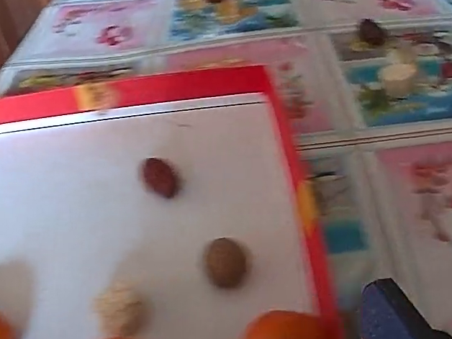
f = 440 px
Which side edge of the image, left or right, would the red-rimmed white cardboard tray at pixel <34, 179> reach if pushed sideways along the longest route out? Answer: Right.
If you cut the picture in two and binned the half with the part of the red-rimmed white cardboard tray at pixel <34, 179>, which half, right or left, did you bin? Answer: Left.
